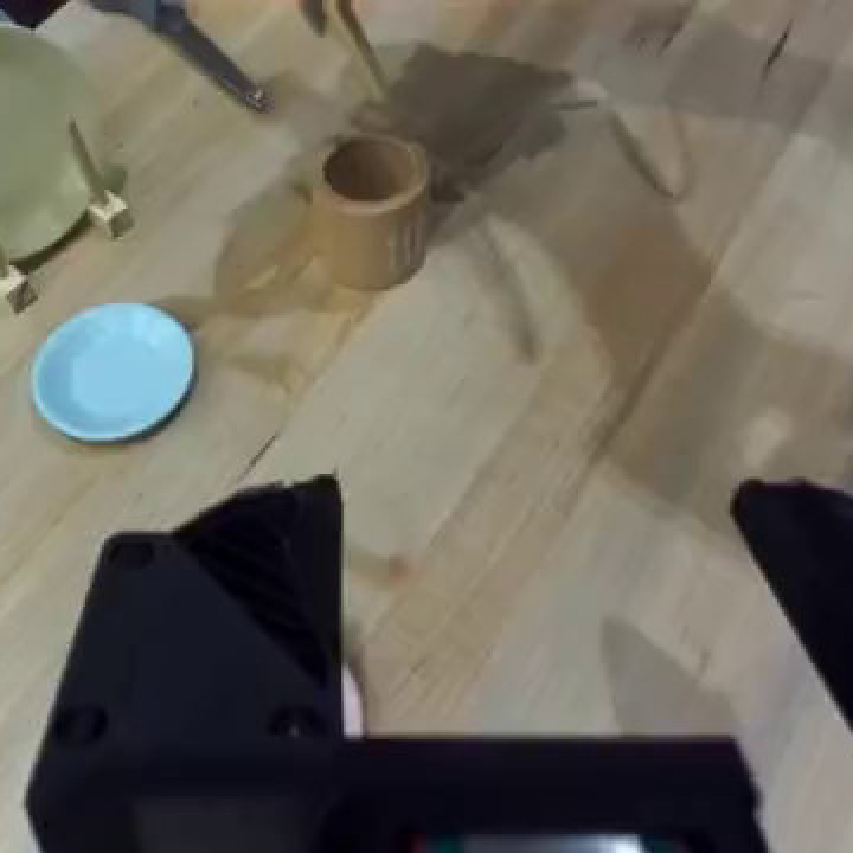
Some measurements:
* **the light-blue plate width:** 8.1 centimeters
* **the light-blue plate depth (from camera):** 43.0 centimeters
